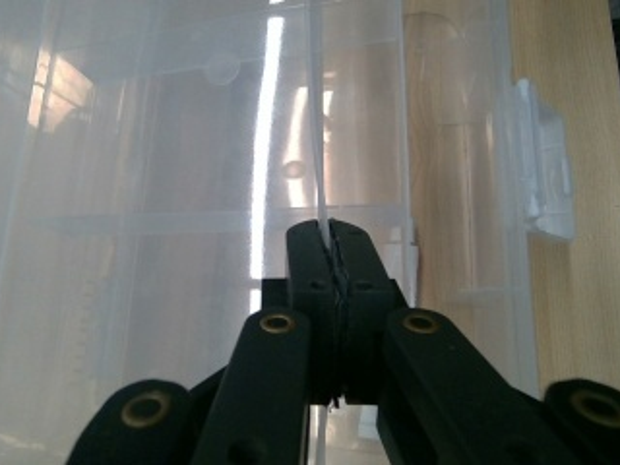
- Is point (589, 208) more than 20cm from where the picture was taken? True or false?
- true
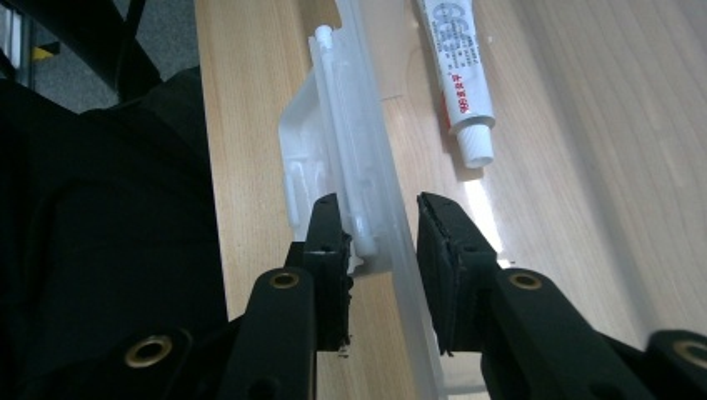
- Is point (592, 169) more than 10cm from where the picture was taken? True or false?
- true
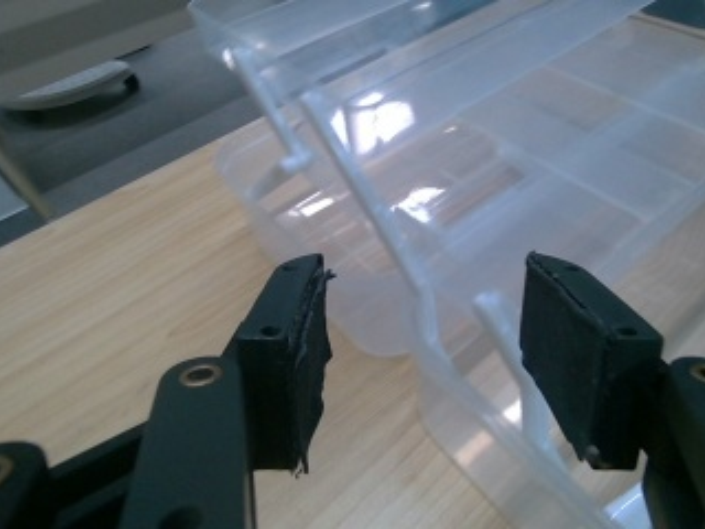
- Is point (190, 322) more than 80cm from where the picture was taken? True or false?
- false
